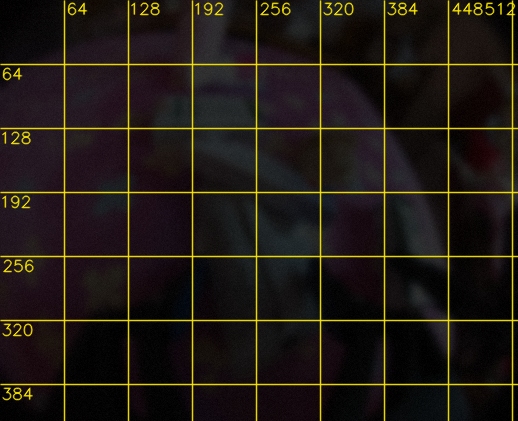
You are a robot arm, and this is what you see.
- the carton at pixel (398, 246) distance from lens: 146 mm
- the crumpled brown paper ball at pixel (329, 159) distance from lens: 133 mm
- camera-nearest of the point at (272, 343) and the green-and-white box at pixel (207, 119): the point at (272, 343)
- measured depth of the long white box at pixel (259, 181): 123 mm
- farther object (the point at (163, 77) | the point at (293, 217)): the point at (163, 77)
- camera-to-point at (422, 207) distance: 257 mm
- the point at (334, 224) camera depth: 173 mm
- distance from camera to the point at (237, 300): 102 mm
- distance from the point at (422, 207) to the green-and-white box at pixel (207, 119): 354 mm
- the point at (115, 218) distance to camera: 118 mm
